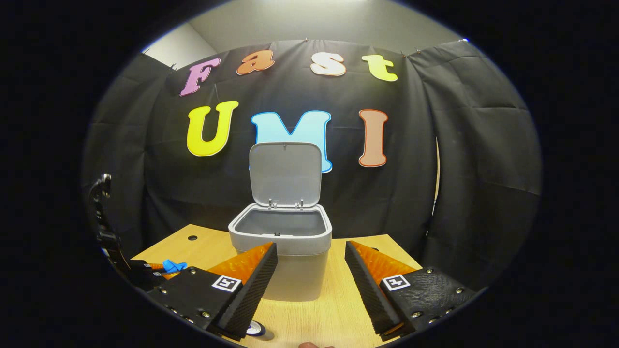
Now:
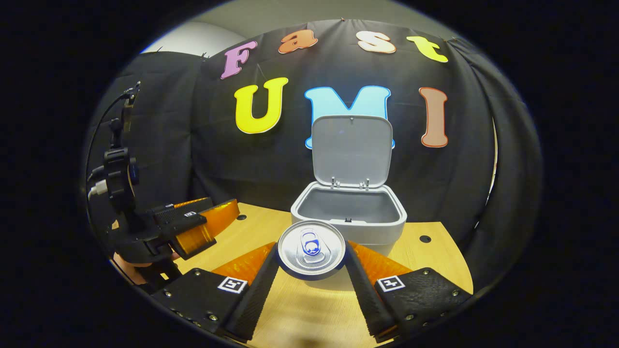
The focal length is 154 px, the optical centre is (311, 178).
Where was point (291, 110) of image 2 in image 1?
[238, 134]
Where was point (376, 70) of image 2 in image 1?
[321, 94]
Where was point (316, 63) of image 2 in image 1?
[268, 86]
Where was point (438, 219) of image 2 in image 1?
[385, 231]
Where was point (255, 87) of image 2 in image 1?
[208, 108]
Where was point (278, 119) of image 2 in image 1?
[225, 143]
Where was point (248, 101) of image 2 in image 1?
[200, 123]
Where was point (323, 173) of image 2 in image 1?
[261, 195]
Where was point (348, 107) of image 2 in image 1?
[289, 132]
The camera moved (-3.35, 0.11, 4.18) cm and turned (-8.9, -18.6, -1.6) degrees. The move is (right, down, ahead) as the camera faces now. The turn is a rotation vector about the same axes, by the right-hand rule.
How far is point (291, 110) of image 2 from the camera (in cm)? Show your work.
Match in image 1: (238, 134)
Lens distortion: too large to triangulate
Estimated depth ≈ 59.2 cm
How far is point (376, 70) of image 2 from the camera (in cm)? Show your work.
Match in image 1: (321, 94)
Lens distortion: too large to triangulate
Estimated depth ≈ 44.3 cm
